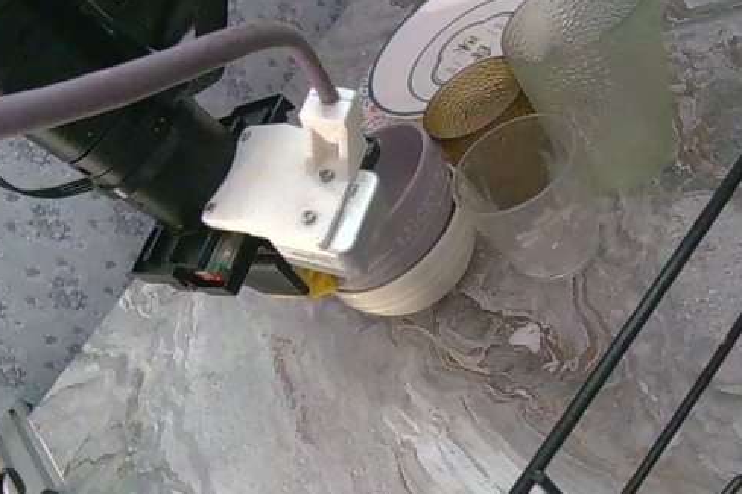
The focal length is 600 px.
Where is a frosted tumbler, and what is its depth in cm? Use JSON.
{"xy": [583, 44], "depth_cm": 29.0}
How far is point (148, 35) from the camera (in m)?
0.22
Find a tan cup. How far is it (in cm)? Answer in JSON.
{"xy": [481, 98], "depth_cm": 38.8}
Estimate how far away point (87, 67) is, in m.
0.22
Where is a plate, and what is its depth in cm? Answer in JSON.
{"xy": [455, 31], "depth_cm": 55.3}
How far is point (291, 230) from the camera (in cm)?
24.7
